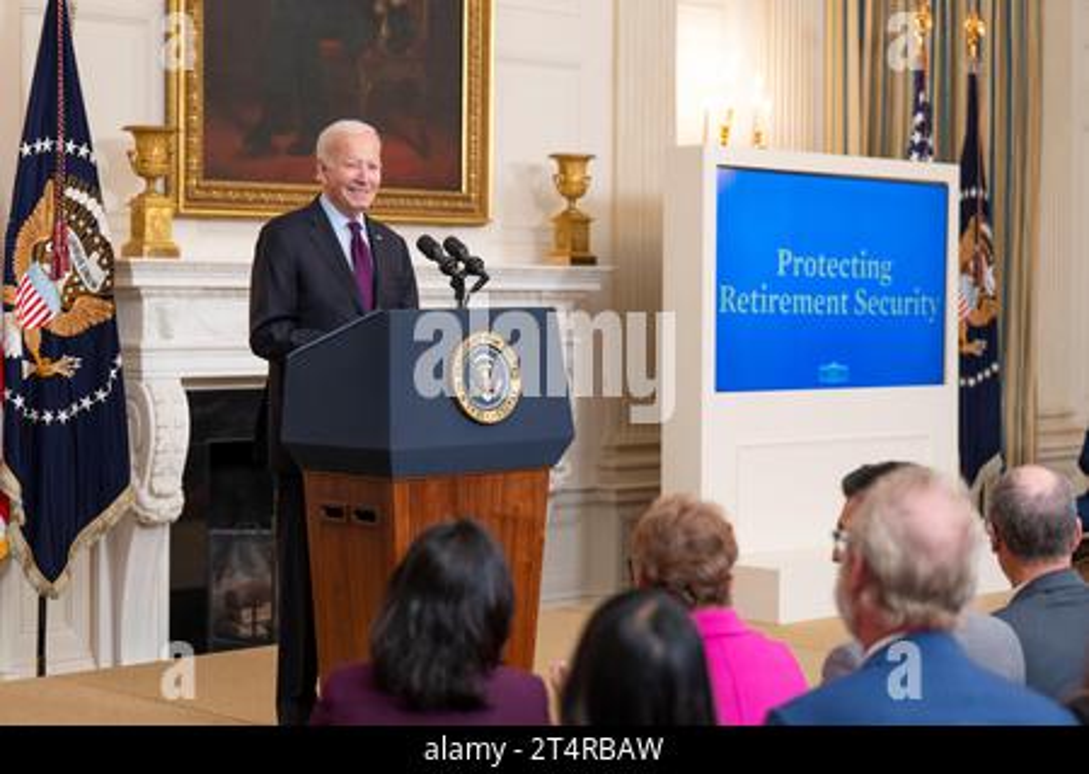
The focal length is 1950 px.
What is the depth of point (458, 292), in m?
4.80
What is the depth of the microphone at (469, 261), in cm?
479.9
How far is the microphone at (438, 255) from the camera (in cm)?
475.4
